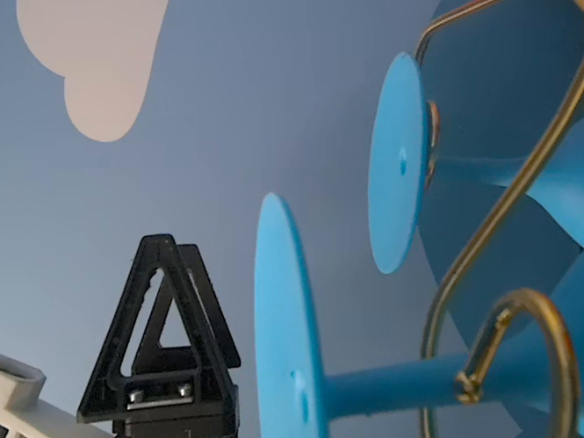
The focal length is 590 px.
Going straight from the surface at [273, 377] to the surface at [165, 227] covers fifty-five centimetres.
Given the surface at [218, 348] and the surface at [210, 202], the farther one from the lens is the surface at [210, 202].
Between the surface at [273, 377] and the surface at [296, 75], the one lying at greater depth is the surface at [296, 75].
